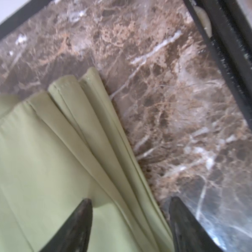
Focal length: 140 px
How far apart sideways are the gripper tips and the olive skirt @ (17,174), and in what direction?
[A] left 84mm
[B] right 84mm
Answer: A
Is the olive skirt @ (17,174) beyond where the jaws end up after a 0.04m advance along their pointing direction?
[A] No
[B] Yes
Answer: A
